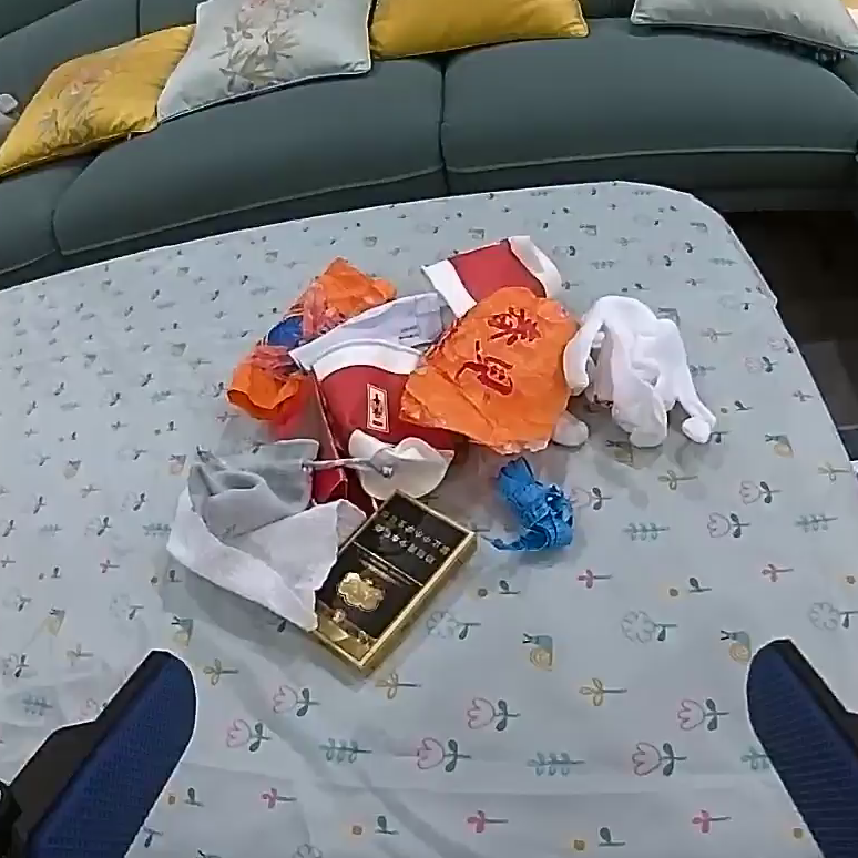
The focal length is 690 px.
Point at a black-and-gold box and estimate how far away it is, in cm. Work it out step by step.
Position in the image: (391, 580)
Opposite edges: (326, 647), (437, 513)
Span in the image = sqrt((437 - 326)**2 + (647 - 513)**2) = 174 px
Real span ~ 9.1 cm
Distance from the camera = focal length * real span / span in the image = 690 * 9.1 / 174 = 36.1 cm
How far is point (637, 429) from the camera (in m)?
0.380
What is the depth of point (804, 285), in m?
1.145
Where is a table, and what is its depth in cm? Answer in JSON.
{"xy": [20, 574], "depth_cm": 38.4}
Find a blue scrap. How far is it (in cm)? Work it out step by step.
Position in the image: (533, 508)
Opposite edges: (530, 552), (537, 476)
Span in the image = sqrt((537 - 530)**2 + (552 - 476)**2) = 76 px
Real span ~ 4.0 cm
Distance from the camera = focal length * real span / span in the image = 690 * 4.0 / 76 = 36.3 cm
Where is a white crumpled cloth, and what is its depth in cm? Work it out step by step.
Position in the image: (641, 364)
Opposite edges: (583, 319), (710, 436)
Span in the image = sqrt((710 - 583)**2 + (436 - 319)**2) = 173 px
Real span ~ 10.0 cm
Distance from the camera = focal length * real span / span in the image = 690 * 10.0 / 173 = 39.9 cm
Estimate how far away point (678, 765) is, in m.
0.267
